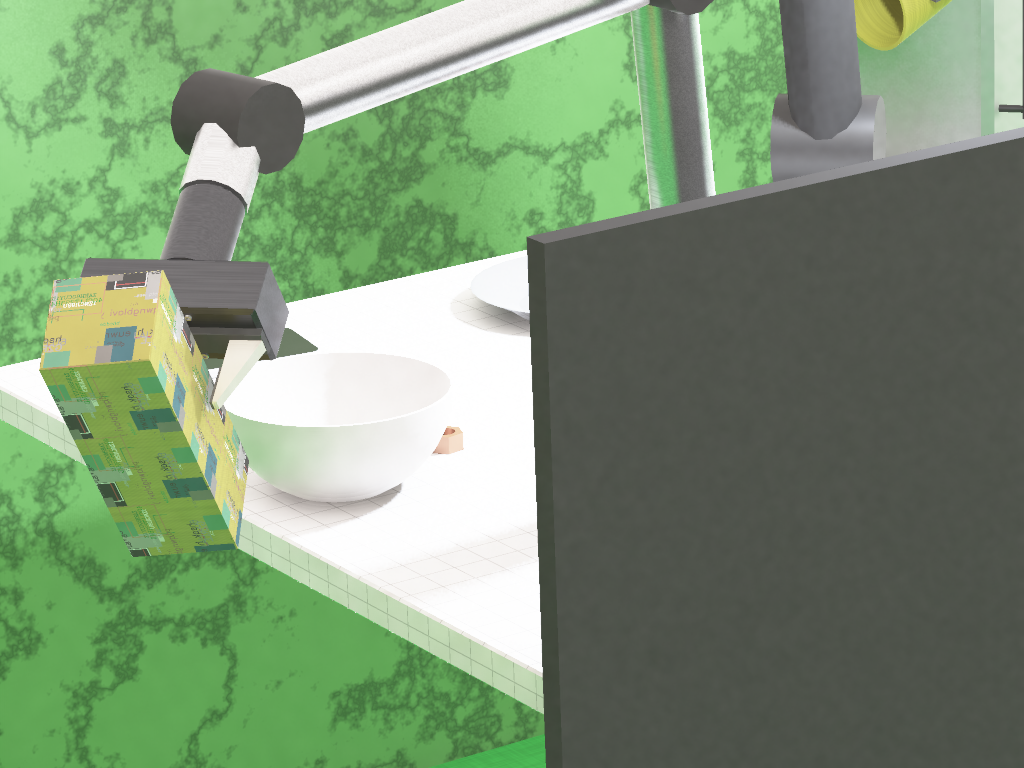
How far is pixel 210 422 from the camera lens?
9.239 feet

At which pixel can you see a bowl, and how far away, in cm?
(341, 396), 331.5 cm

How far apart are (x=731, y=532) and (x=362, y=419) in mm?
490

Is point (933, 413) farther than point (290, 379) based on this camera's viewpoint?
No

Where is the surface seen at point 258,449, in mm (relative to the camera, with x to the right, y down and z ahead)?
(-183, 47, 3180)

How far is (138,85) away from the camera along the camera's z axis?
3.927 metres

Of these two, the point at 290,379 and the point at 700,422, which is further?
the point at 290,379

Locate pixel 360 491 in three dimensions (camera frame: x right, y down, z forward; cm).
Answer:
(-11.0, 7.8, 319.8)

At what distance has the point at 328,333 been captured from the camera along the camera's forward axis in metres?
3.610

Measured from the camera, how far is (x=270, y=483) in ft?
10.568

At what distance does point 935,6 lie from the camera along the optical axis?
4.009 m

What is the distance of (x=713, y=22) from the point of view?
4.266 metres

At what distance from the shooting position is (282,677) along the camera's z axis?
417.2 cm

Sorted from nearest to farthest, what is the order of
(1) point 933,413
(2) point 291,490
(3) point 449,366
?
(1) point 933,413 → (2) point 291,490 → (3) point 449,366

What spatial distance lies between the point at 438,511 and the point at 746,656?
0.346 meters

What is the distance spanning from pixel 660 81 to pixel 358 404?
389 mm

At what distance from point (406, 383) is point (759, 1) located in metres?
1.107

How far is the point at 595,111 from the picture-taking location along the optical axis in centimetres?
421.3
